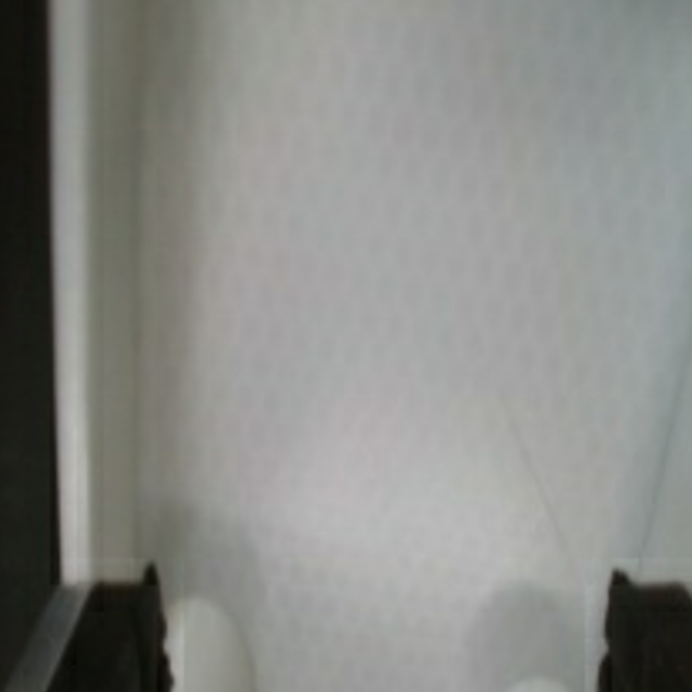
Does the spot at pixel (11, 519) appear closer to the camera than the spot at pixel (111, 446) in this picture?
no
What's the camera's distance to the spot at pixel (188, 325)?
14.0cm
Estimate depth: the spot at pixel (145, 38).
12.7cm
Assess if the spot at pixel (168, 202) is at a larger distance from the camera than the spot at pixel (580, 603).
no
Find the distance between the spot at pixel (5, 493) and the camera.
15.4cm
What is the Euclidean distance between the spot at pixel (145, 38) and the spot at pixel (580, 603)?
14.6cm
